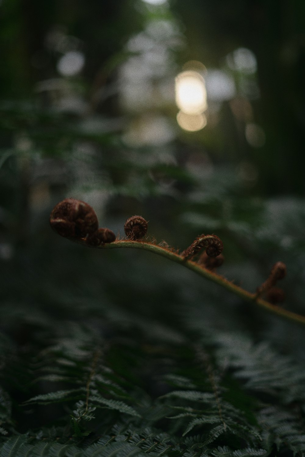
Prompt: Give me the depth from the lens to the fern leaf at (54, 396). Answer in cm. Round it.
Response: approximately 71 cm

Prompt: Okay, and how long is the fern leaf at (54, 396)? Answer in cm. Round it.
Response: approximately 8 cm

